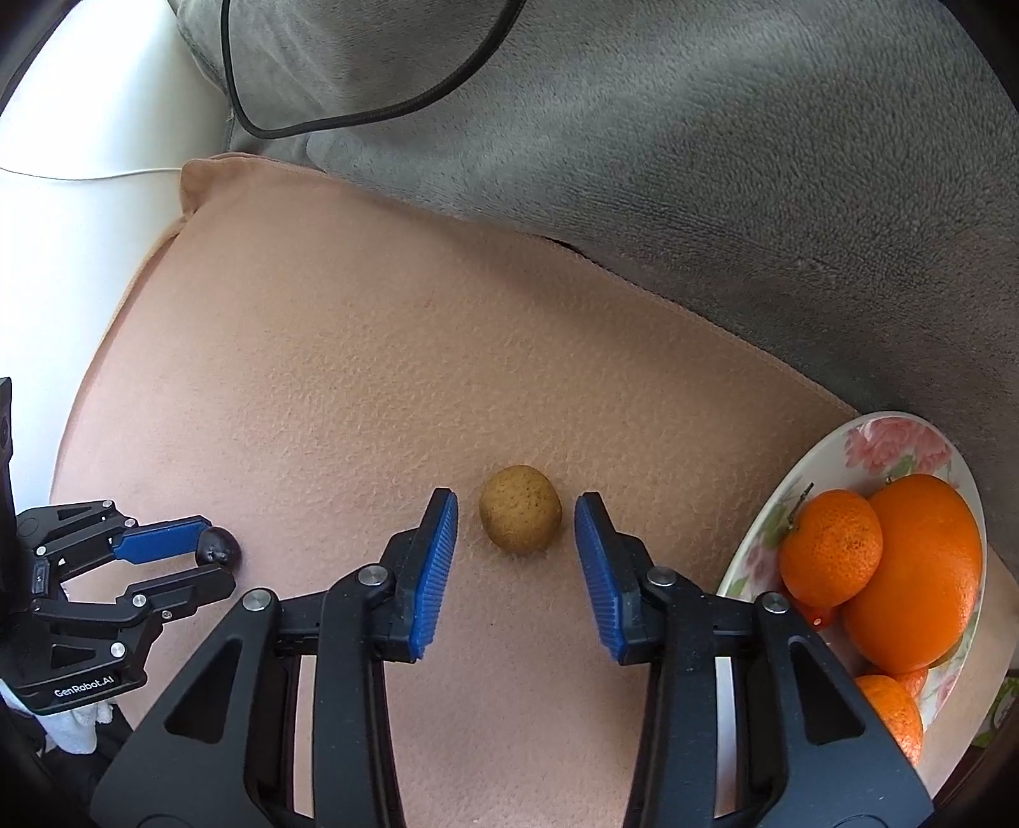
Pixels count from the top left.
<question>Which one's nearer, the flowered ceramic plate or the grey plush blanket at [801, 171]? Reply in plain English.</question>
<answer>The grey plush blanket, it seems.</answer>
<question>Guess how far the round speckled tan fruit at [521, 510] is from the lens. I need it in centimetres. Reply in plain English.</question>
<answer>Roughly 11.7 cm from the viewpoint.</answer>
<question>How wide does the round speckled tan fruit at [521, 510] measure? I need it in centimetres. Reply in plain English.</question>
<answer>I'd say 2.6 cm.</answer>
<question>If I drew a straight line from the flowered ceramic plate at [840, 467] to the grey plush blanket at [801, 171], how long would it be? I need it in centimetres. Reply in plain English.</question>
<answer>About 10.4 cm, straight-line.</answer>
